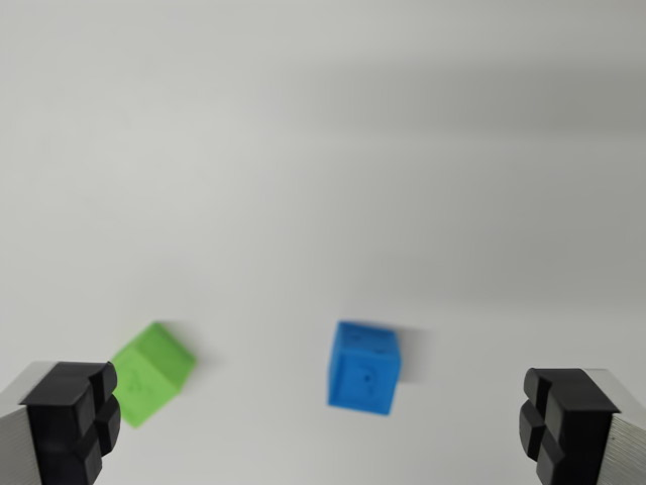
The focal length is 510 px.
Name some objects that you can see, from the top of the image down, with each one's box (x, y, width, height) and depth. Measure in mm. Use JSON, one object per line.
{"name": "blue block", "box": [328, 322, 73, 92], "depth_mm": 418}
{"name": "green block", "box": [112, 322, 84, 105], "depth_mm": 423}

